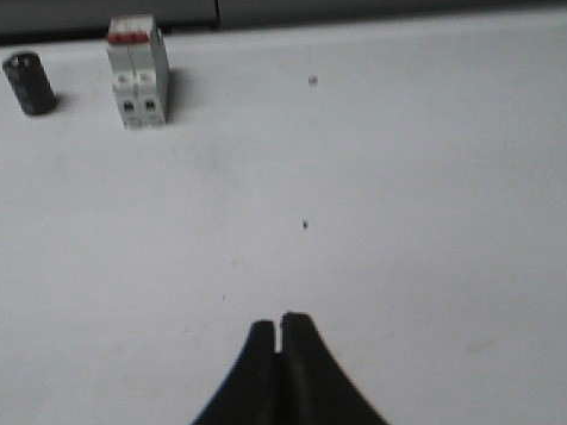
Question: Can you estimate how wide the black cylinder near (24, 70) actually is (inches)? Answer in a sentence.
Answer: A gripper closing on the black cylinder near (24, 70) needs an opening of about 1.1 inches.

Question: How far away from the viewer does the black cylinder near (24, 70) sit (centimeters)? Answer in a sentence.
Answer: Seen from the camera, the black cylinder near (24, 70) lies at a depth of 46.7 centimeters.

